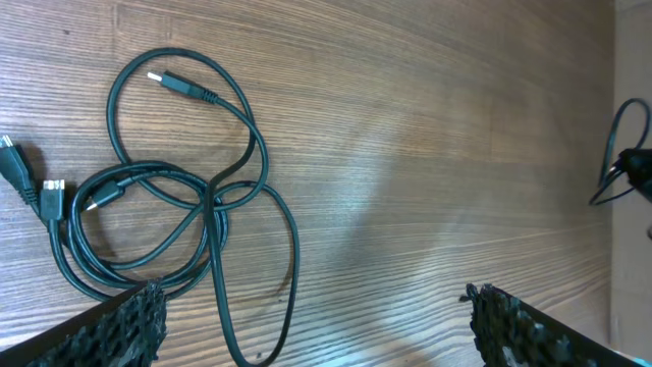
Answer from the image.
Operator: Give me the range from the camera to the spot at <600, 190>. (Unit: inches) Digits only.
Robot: 27.8
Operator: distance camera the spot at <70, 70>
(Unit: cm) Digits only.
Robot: 22.9
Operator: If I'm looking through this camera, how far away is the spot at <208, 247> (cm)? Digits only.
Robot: 27.3
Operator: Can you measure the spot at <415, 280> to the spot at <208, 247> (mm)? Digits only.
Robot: 260
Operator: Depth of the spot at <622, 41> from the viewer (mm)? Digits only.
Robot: 748
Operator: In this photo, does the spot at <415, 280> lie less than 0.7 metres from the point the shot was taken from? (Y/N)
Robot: Y
